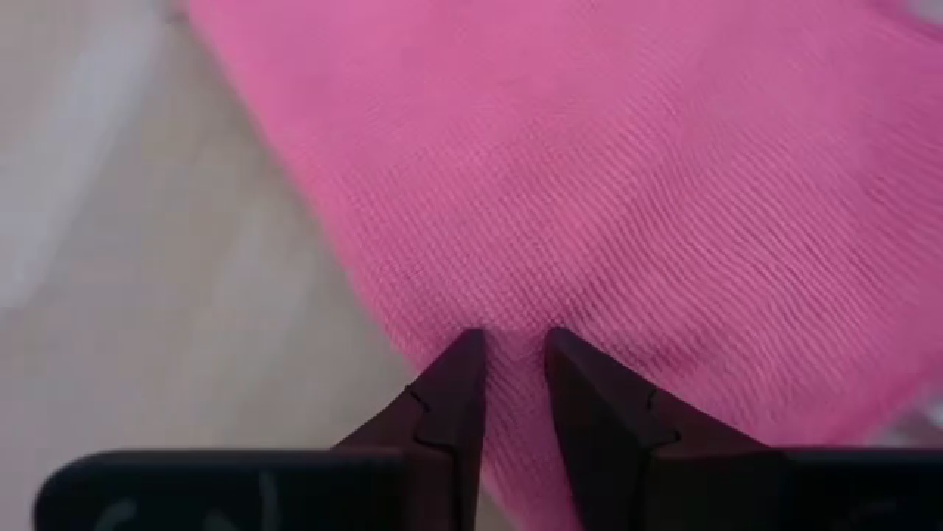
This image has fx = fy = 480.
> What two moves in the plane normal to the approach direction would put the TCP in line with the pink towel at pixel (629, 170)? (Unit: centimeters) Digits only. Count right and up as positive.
[+2.6, +3.9]
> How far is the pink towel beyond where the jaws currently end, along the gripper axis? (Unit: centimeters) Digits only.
1.5
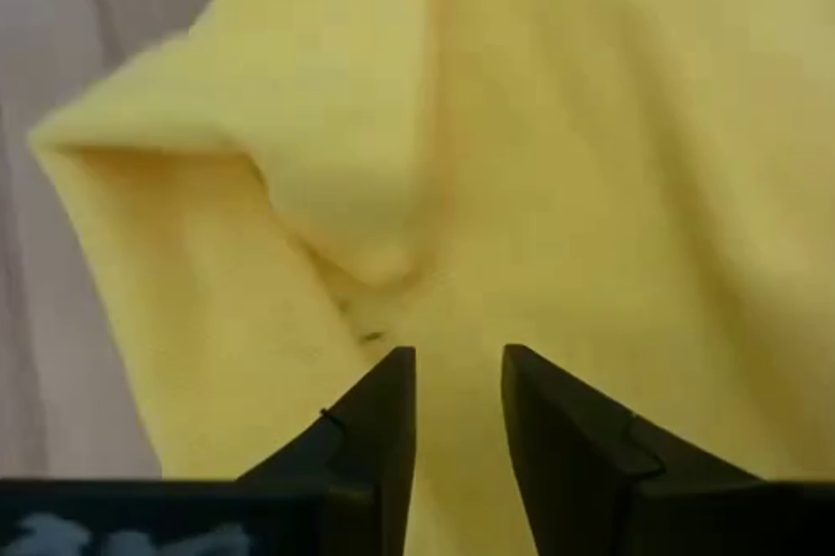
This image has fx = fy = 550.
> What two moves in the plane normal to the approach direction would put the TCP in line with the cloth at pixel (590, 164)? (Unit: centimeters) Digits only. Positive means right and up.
[+4.0, +3.2]
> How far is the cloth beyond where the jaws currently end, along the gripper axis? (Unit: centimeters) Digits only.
5.3
